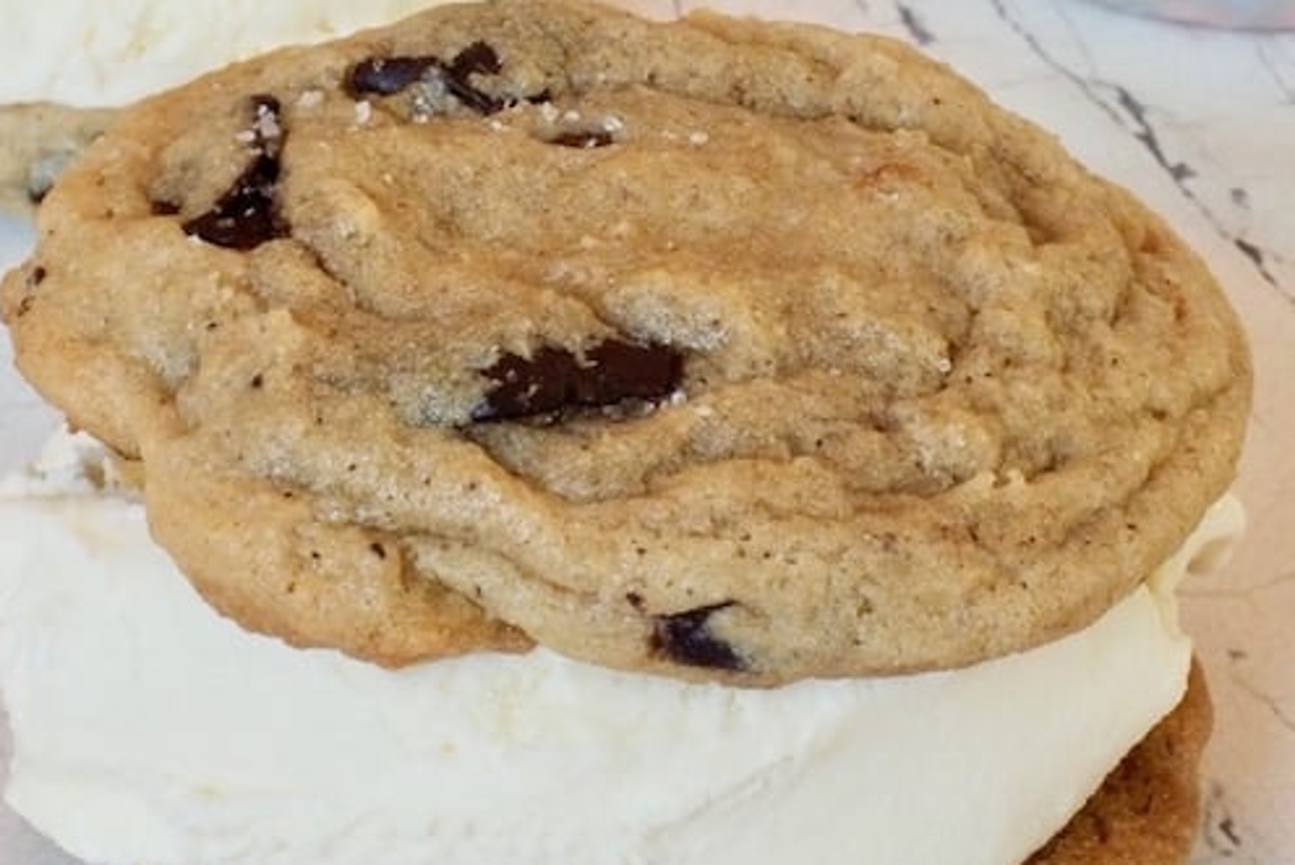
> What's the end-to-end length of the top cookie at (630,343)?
87 mm
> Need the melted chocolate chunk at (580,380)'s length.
14 mm
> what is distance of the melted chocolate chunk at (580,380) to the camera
354 mm
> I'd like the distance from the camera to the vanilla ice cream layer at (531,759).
350 mm
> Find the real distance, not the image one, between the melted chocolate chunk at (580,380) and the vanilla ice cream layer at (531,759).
26 mm
